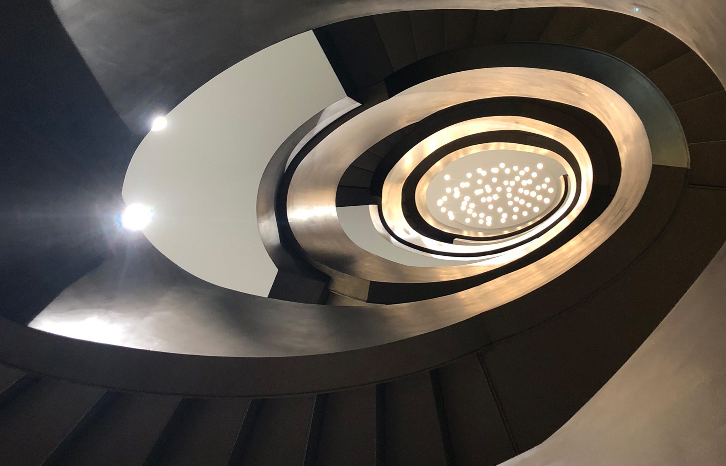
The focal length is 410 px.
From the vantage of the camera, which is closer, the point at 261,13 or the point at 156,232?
the point at 261,13

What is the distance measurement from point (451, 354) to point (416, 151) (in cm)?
525

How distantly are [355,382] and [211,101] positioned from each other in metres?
2.62

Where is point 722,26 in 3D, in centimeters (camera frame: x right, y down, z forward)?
(97, -56, 109)

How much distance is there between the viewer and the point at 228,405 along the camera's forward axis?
7.10 ft

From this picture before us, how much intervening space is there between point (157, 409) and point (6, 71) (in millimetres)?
1604

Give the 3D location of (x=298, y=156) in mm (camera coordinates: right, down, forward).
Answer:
(-767, -924, 4928)

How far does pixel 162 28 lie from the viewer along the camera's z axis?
1959 millimetres

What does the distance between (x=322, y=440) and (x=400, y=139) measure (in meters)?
5.47

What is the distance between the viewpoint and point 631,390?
1492 millimetres

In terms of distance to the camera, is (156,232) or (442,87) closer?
(156,232)

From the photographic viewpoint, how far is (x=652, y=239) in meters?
2.40

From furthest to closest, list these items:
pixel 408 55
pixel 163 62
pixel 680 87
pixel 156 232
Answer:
pixel 408 55 → pixel 156 232 → pixel 680 87 → pixel 163 62

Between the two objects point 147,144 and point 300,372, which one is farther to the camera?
point 147,144

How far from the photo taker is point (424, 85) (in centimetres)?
494

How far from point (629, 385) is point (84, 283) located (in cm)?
264

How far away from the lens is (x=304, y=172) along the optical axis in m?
5.16

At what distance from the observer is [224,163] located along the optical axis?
402 centimetres

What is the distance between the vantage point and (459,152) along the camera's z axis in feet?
25.8

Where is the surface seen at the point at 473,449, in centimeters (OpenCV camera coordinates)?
(58, 113, 214)

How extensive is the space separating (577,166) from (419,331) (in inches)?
239

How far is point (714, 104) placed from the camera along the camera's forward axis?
264cm

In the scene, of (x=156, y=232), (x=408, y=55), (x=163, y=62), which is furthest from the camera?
(x=408, y=55)
